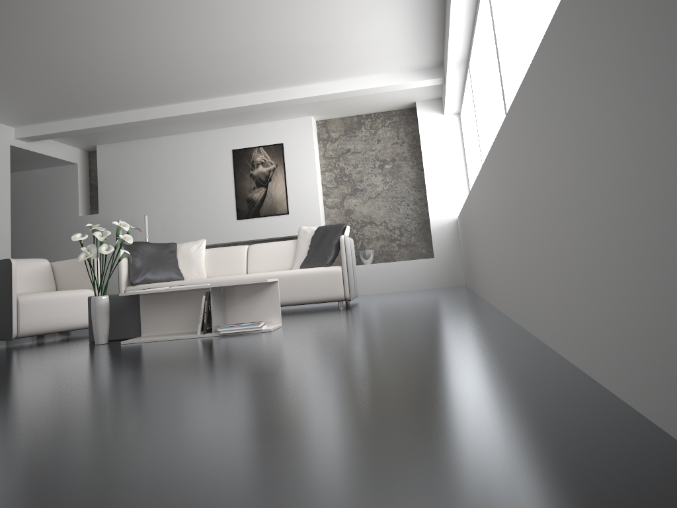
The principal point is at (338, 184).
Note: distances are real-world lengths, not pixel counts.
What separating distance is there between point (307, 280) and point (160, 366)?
302 cm

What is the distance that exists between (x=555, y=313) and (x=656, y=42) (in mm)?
1159

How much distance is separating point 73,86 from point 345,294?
141 inches

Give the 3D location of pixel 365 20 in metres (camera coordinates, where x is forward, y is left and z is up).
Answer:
(5.17, -0.24, 1.46)

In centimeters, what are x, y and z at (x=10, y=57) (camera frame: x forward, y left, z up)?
(525, 296, 114)

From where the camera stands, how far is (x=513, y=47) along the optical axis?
3718 mm

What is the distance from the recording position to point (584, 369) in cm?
151

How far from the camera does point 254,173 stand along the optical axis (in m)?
8.13

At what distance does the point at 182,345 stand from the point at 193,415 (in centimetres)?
187

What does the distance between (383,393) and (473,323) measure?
158 centimetres

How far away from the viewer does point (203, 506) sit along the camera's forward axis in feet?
2.75

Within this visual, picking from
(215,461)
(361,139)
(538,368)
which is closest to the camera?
(215,461)

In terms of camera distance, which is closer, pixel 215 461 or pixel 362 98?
pixel 215 461

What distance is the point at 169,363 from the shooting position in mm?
2493

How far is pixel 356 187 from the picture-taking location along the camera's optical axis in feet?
26.8

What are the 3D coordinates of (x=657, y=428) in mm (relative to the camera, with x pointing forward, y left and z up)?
(997, -546, -418)

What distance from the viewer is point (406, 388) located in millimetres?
1518

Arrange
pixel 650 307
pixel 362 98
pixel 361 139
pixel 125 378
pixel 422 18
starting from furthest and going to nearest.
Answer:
pixel 361 139, pixel 362 98, pixel 422 18, pixel 125 378, pixel 650 307

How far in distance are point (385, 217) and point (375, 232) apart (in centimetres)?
25

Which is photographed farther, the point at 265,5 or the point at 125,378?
the point at 265,5

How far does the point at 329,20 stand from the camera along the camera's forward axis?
510 centimetres

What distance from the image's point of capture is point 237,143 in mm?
8240
